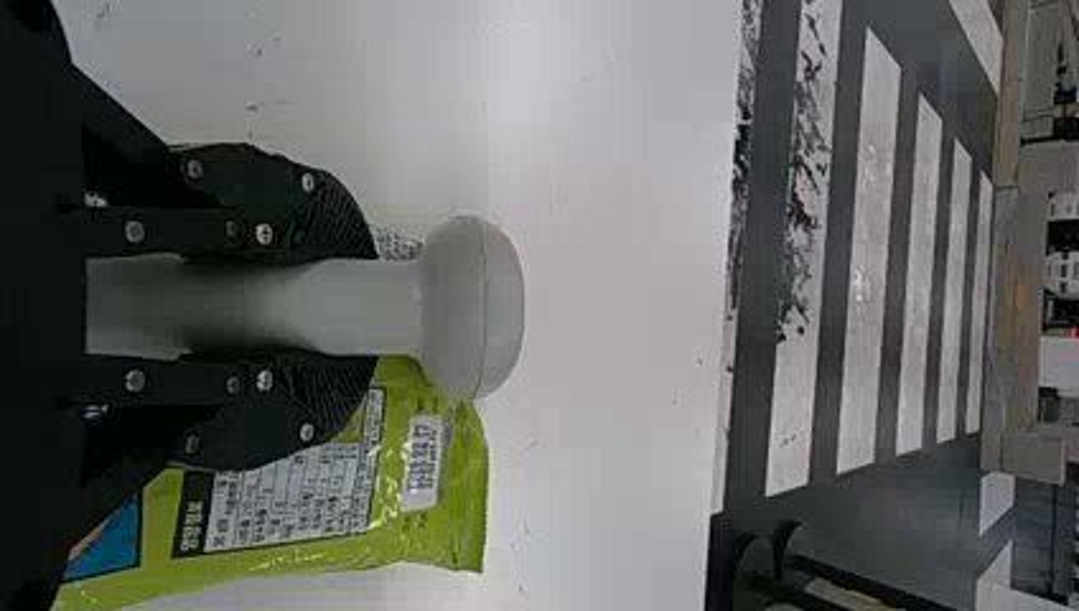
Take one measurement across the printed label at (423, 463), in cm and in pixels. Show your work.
Actual size ≈ 3.9 cm
Edge pixels: (419, 506), (428, 415)
Size in the image = √((428 − 419)² + (506 − 415)²) = 91 px
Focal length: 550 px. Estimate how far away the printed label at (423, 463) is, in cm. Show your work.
Depth = focal length × actual size / size in the image = 550 × 3.9 / 91 = 23.6 cm
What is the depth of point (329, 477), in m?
0.209
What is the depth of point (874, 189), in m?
2.892
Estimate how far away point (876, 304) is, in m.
2.991
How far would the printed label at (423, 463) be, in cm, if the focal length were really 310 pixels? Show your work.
Depth = focal length × actual size / size in the image = 310 × 3.9 / 91 = 13.3 cm
